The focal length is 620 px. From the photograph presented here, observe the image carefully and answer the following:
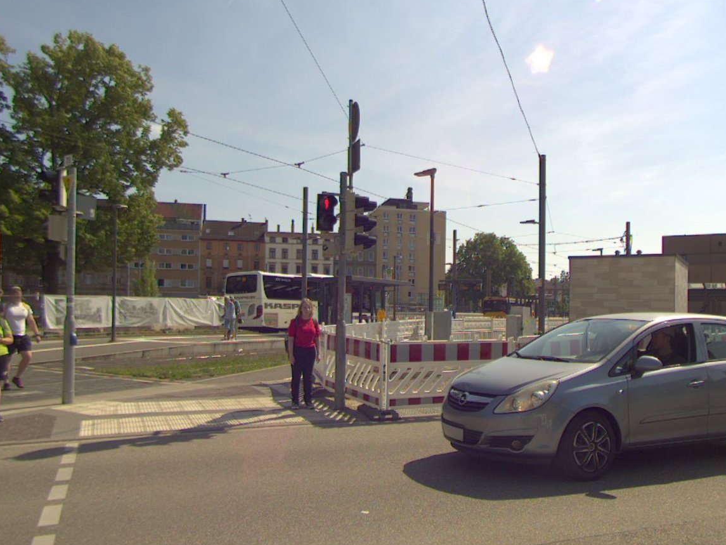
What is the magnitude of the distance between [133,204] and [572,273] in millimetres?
37070

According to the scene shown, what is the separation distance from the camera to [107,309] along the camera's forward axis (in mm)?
32358

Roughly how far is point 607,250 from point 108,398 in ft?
42.3

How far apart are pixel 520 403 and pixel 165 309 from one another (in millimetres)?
32143

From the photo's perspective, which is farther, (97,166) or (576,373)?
(97,166)

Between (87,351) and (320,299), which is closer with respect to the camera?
(87,351)

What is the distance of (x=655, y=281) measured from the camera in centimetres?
1605

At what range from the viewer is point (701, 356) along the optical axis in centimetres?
629

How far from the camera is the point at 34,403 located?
356 inches

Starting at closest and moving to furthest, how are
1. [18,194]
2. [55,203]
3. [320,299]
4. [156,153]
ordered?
1. [55,203]
2. [320,299]
3. [18,194]
4. [156,153]

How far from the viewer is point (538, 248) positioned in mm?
23456

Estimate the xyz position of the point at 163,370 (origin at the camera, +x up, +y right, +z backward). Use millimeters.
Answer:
(-2057, -4352, -13748)

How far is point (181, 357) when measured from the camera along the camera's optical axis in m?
17.5

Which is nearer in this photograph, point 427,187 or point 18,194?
point 427,187

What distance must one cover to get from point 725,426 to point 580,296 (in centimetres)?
1122

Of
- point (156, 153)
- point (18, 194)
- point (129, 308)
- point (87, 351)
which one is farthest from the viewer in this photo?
point (156, 153)

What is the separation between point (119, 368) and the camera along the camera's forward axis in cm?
1440

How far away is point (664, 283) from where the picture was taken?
52.3 feet

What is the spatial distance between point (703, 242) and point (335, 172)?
4774 cm

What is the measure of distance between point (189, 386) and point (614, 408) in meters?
7.71

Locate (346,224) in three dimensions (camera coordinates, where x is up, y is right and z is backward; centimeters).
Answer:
(67, -24, -923)

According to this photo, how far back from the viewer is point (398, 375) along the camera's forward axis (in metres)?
13.5

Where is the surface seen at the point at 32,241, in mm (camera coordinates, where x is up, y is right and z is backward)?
(2063, -23295, -45038)
